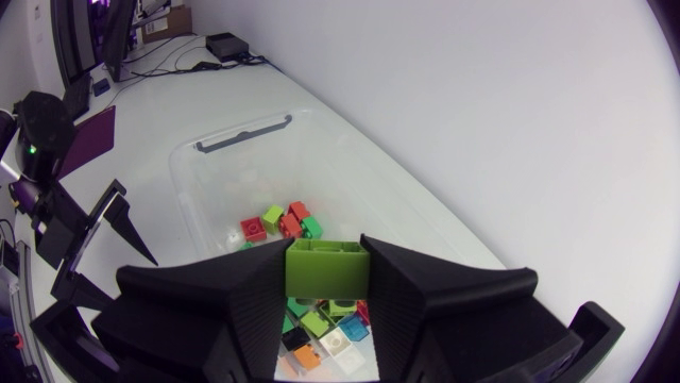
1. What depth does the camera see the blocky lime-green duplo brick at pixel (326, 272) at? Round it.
Roughly 9 cm.
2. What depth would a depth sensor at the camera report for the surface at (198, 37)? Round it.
Roughly 96 cm.
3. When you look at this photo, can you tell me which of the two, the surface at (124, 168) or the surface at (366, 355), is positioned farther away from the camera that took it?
The surface at (124, 168).
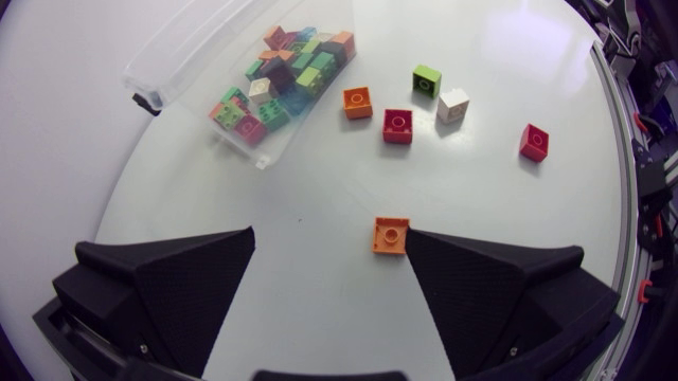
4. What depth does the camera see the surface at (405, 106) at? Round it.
Roughly 28 cm.
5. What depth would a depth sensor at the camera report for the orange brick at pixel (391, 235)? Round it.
Roughly 21 cm.
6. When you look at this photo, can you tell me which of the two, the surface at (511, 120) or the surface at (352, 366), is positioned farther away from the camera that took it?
The surface at (511, 120).
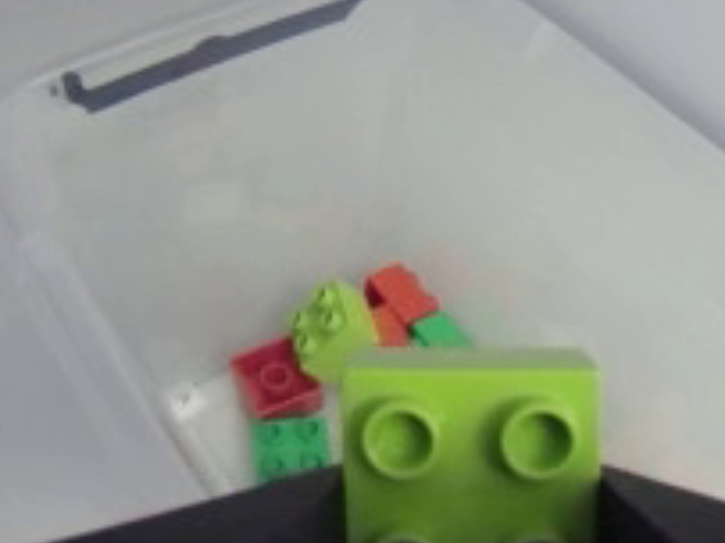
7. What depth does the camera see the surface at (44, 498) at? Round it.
Roughly 33 cm.
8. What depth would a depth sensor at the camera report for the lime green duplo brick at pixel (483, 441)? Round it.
Roughly 10 cm.
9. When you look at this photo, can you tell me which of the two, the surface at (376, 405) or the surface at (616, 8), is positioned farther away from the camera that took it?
The surface at (616, 8).
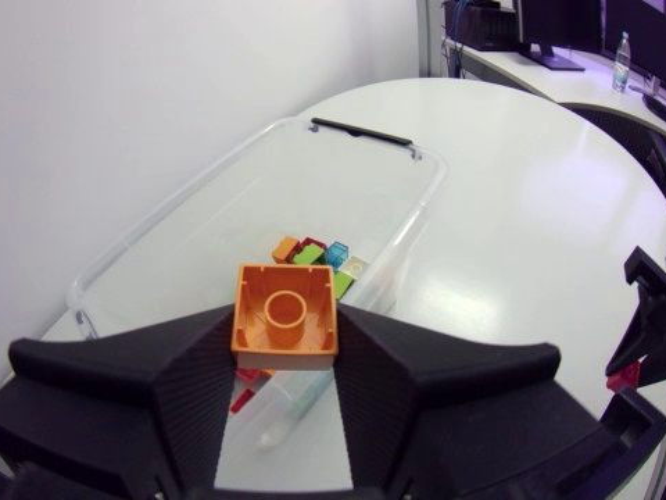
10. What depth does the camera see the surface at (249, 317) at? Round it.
Roughly 11 cm.
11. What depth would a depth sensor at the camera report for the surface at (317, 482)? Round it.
Roughly 24 cm.
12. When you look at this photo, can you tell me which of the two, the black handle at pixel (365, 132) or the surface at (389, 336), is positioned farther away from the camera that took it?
The black handle at pixel (365, 132).
